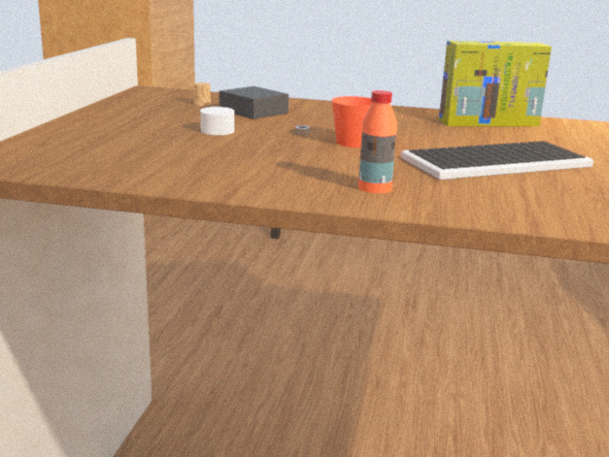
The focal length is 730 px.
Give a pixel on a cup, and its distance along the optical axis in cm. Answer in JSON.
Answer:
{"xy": [350, 118], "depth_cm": 128.8}

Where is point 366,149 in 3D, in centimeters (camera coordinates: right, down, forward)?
(9.0, -11.4, 105.8)

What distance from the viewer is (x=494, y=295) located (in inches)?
113.09

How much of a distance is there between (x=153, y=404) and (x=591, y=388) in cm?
133.8

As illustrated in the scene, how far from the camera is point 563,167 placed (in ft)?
4.028

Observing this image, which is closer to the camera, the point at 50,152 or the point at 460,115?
the point at 50,152

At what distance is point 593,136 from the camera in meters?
1.468

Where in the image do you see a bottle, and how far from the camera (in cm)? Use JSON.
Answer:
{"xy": [378, 145], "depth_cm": 104.8}

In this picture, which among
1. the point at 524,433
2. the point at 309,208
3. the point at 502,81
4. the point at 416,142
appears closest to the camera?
the point at 309,208

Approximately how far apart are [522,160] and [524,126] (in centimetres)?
34.7

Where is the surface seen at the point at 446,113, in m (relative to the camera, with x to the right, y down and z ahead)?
(0.293, -0.239, 1.509)

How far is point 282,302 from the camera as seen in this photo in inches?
108.30

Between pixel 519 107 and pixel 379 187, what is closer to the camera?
pixel 379 187

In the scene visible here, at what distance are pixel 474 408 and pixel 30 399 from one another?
1.274 meters

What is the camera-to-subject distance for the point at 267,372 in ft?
7.541

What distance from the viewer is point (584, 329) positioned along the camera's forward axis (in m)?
2.638

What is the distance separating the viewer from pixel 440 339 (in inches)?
99.76

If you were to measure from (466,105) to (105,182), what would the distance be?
772 millimetres

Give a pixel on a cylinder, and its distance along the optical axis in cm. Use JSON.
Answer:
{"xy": [217, 120], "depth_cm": 135.3}

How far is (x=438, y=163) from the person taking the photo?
3.854 feet
